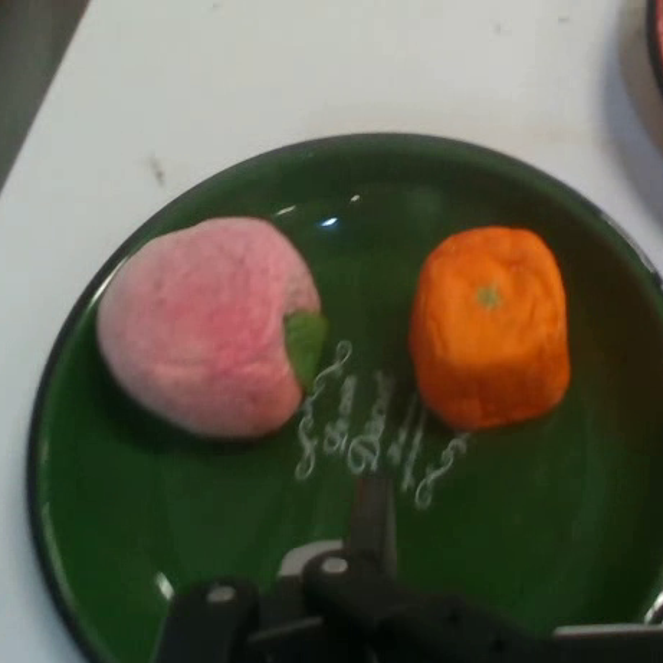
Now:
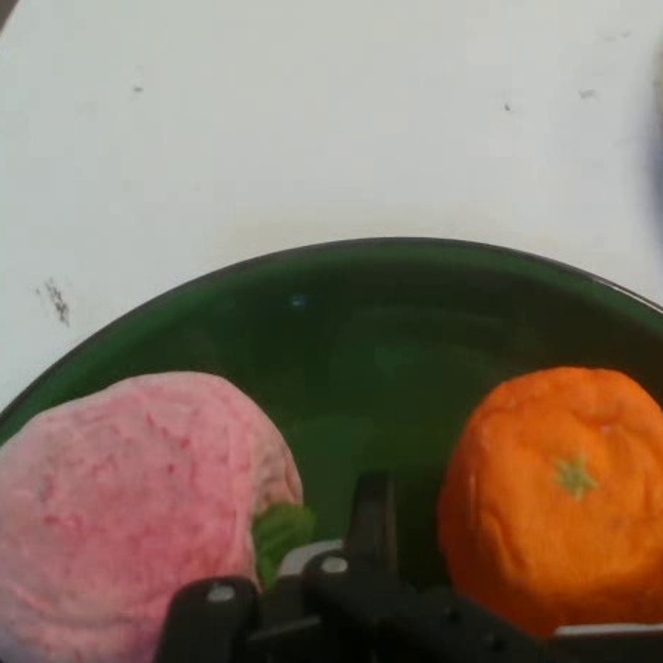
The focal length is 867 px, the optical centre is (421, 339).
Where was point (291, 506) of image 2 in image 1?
[310, 313]
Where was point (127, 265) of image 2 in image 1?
[204, 144]
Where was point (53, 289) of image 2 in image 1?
[153, 162]
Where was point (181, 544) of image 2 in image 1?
[238, 320]
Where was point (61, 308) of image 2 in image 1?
[159, 174]
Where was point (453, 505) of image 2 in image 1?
[414, 316]
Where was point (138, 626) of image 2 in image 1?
[212, 365]
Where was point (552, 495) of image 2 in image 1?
[472, 308]
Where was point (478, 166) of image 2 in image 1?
[469, 76]
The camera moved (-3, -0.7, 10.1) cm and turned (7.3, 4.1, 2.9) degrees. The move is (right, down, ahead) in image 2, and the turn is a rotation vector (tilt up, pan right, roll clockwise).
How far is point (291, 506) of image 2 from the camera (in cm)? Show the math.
Match in image 1: (310, 313)
Lens distortion: small
Corrected for the turn = (310, 313) rotated by (-7.3, -4.1, -2.9) degrees = (247, 431)
Disparity in y = 431 − 506 = -75 px
Pixels from centre = 431 − 339 = 92 px
Depth = (focal length × move down − pixels from centre × move ahead) ÷ disparity = (867 × (-0.7) − 92 × 10.1) ÷ (-75) = (-606.9 − 929.2) ÷ (-75) = -1536.1 ÷ (-75) = 20.5 cm
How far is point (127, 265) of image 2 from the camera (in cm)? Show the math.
Match in image 1: (204, 144)
Lens distortion: small
Corrected for the turn = (204, 144) rotated by (-7.3, -4.1, -2.9) degrees = (135, 267)
Disparity in x = 135 − 127 = 8 px, too small to triangulate
Estimated depth ≈ 27.0 cm
